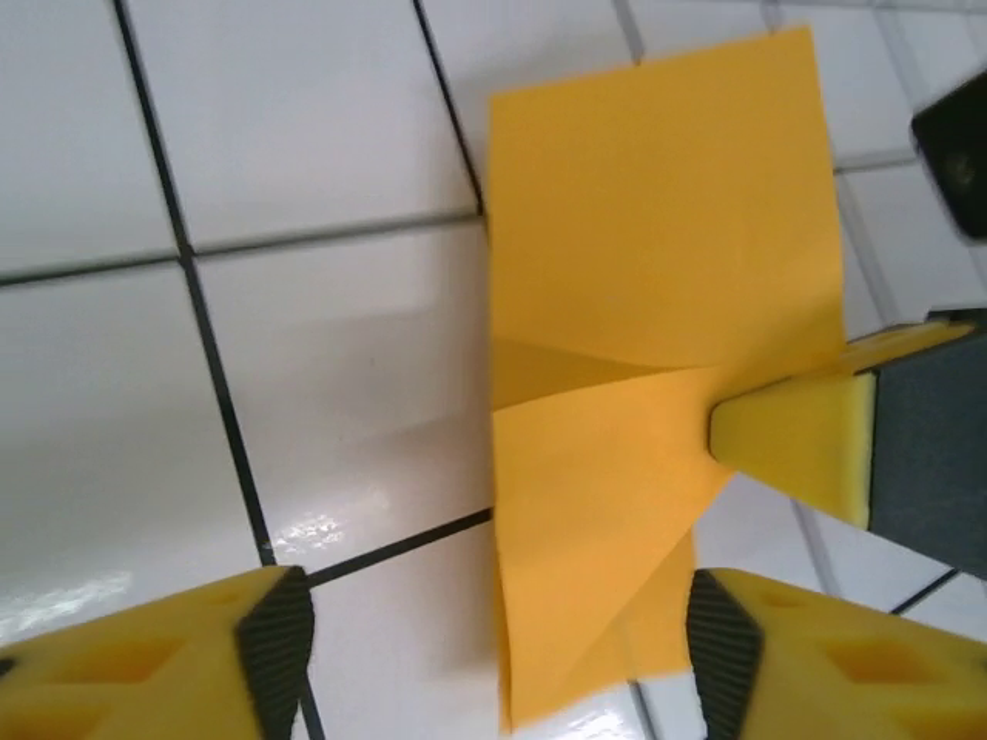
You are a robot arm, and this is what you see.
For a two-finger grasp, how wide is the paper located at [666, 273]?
Around 79 mm
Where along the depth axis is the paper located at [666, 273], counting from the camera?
Around 169 mm
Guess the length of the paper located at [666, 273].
Around 197 mm
